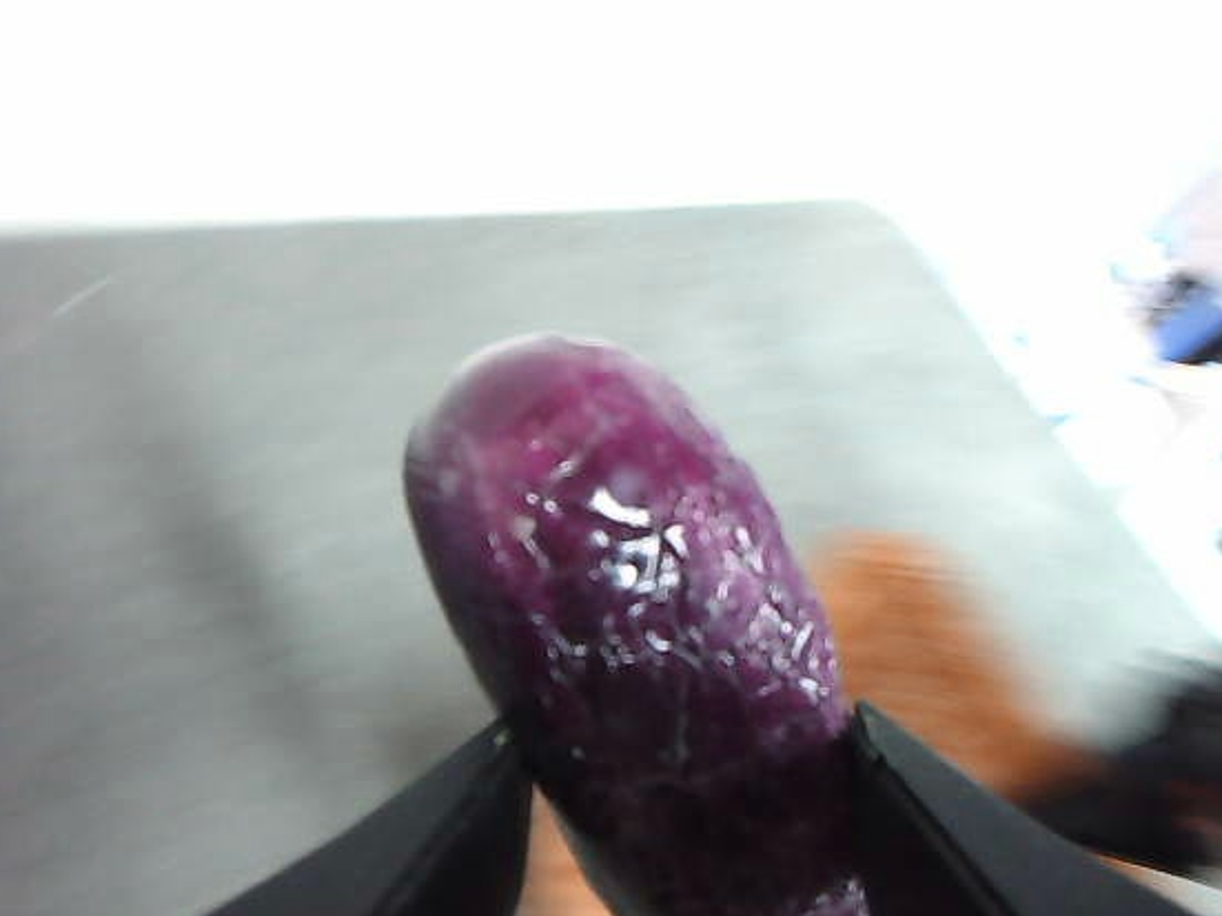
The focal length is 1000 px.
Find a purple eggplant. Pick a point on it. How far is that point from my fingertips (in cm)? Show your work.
Where the fingertips would meet: at (690, 737), depth ≈ 13.3 cm
Purple eggplant: at (637, 615), depth ≈ 10.4 cm
Forward = object depth − fingertip depth = 10.4 − 13.3 = -2.9 cm
Right of the fingertips ≈ -0.5 cm
Down from the fingertips ≈ -1.8 cm
Straight-line distance = √(forward² + right² + down²) = √((-2.9)² + (-0.5)² + (-1.8)²) = 3.4 cm
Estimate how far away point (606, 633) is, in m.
0.104
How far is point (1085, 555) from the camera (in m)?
0.830
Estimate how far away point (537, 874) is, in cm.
46.8
